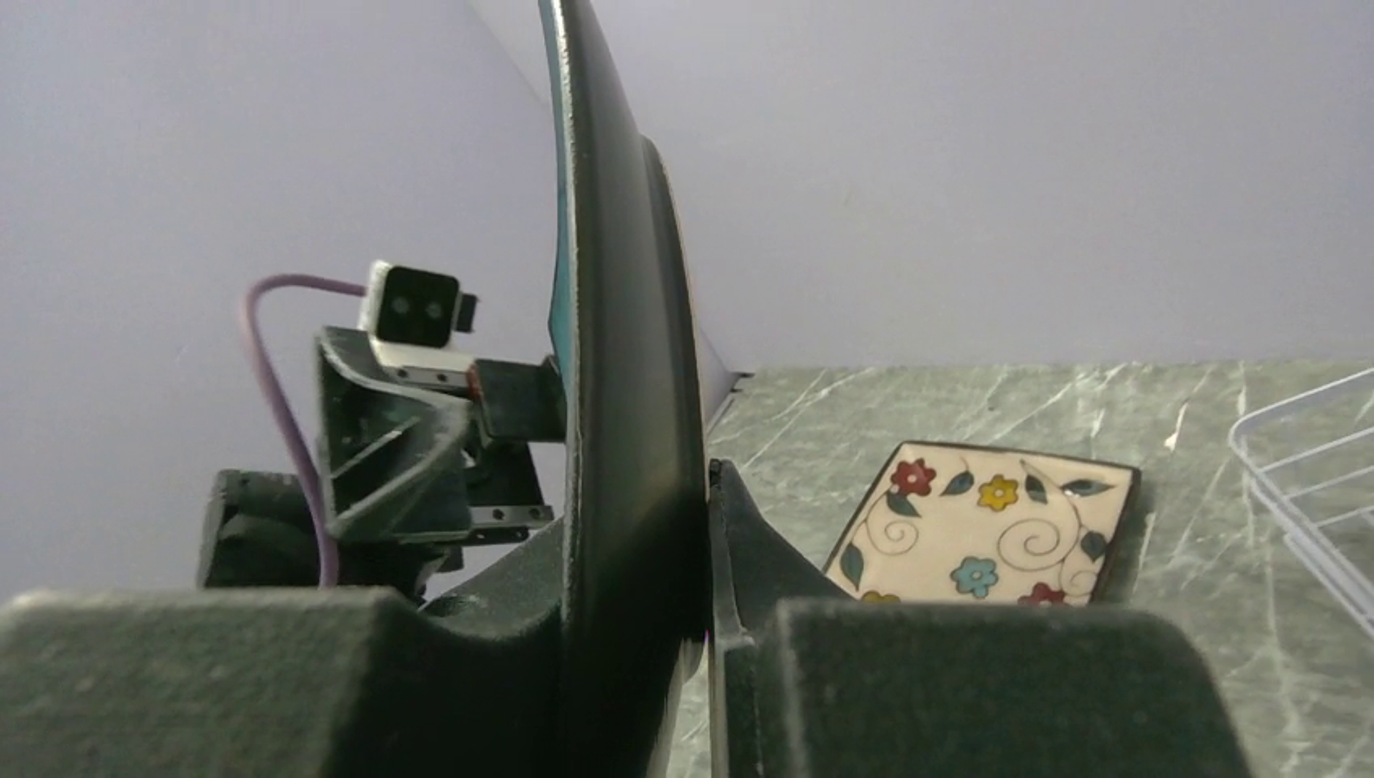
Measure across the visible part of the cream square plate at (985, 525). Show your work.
Real size ≈ 21.7 cm
Opposite edges: (851, 520), (1120, 528)
Size in pixels = sqrt((1120 - 851)^2 + (528 - 520)^2) = 269 px
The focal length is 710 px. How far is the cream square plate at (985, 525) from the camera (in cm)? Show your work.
Depth = focal length * real size / size in pixels = 710 * 21.7 / 269 = 57.3 cm
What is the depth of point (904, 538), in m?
0.603
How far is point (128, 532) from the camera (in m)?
0.562
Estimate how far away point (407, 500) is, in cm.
26.6
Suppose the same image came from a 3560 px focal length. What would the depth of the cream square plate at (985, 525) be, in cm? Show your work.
Depth = focal length * real size / size in pixels = 3560 * 21.7 / 269 = 287.2 cm
